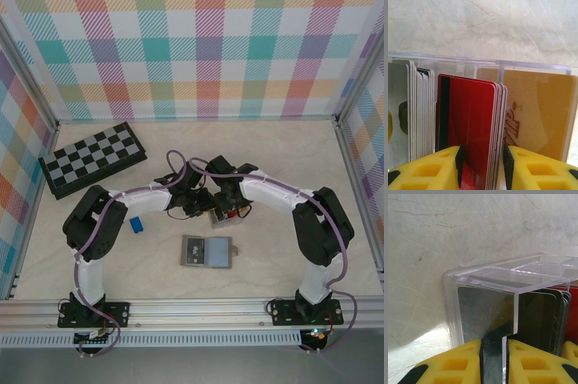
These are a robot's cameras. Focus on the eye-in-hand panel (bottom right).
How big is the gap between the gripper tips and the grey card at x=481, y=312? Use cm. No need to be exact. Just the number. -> 2
